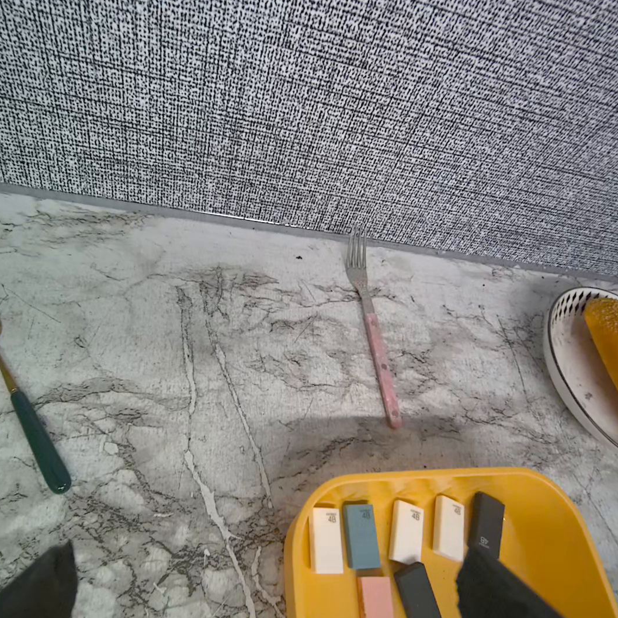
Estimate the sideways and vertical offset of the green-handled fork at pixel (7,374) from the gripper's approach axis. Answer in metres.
Left 0.200 metres, down 0.073 metres.
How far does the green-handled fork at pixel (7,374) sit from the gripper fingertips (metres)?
Approximately 0.296 metres.
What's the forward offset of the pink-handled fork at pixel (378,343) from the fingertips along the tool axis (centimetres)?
Approximately 29.7 centimetres.
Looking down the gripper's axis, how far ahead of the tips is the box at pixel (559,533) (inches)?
Approximately 6.4 inches.
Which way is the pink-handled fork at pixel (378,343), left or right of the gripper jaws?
Right.
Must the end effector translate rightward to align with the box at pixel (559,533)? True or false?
True.
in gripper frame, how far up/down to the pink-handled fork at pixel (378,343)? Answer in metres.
Down 0.094 metres.
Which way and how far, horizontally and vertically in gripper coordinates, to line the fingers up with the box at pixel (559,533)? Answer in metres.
Right 0.250 metres, down 0.191 metres.
